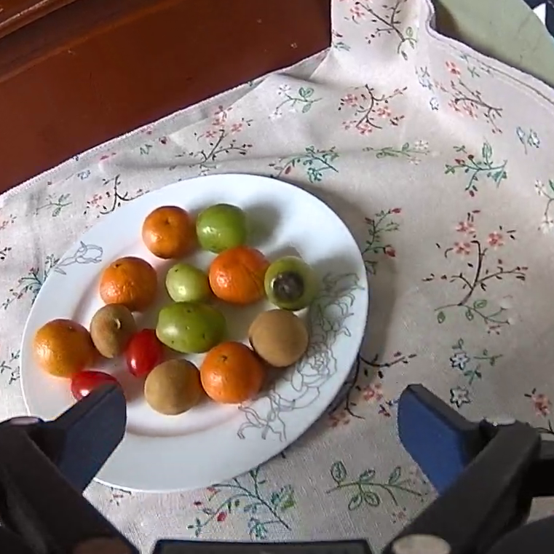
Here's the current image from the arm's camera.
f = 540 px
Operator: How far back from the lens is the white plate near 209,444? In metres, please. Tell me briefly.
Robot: The depth of the white plate near 209,444 is 0.242 metres.
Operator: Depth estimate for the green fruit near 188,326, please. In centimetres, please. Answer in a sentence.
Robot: The camera is separated from the green fruit near 188,326 by 26.9 centimetres.
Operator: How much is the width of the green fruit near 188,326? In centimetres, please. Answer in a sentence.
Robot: The real-world width of the green fruit near 188,326 is close to 3.5 centimetres.
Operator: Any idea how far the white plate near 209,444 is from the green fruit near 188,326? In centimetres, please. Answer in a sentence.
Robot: The estimated distance from the green fruit near 188,326 to the white plate near 209,444 is 6.0 centimetres.
